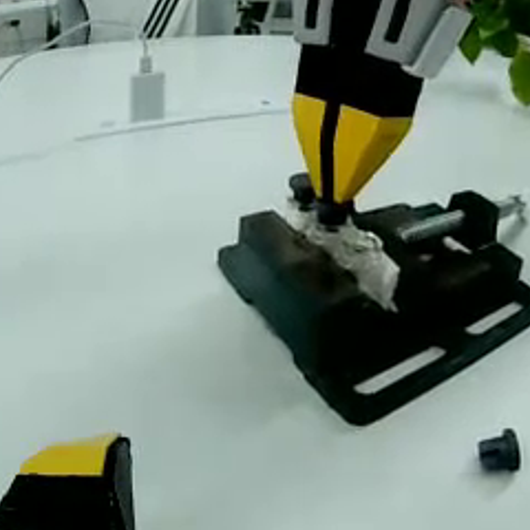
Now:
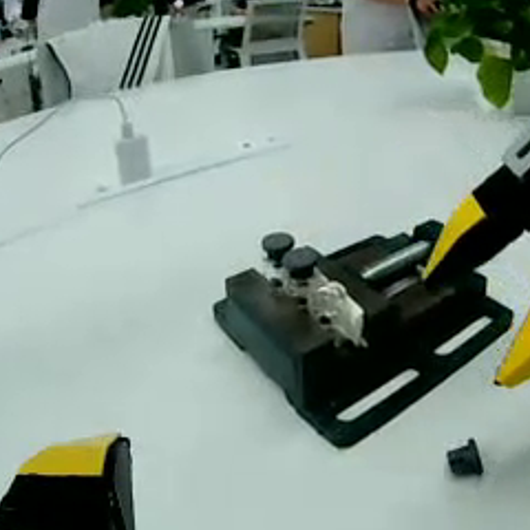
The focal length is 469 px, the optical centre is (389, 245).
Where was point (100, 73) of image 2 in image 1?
[121, 20]
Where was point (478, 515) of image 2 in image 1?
[507, 512]
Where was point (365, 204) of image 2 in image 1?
[389, 173]
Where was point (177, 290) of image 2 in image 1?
[179, 232]
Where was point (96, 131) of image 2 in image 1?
[109, 72]
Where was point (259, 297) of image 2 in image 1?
[277, 242]
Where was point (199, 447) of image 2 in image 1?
[187, 405]
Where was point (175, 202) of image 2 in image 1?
[186, 145]
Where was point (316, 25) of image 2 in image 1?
hidden
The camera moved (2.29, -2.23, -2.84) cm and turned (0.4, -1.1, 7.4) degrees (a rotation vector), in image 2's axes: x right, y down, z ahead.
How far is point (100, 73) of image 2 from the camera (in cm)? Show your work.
In image 1: (121, 20)
Lens distortion: too large to triangulate
Estimated depth ≈ 91.6 cm
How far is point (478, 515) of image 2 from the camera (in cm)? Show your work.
In image 1: (507, 512)
Lens distortion: too large to triangulate
Estimated depth ≈ 18.1 cm
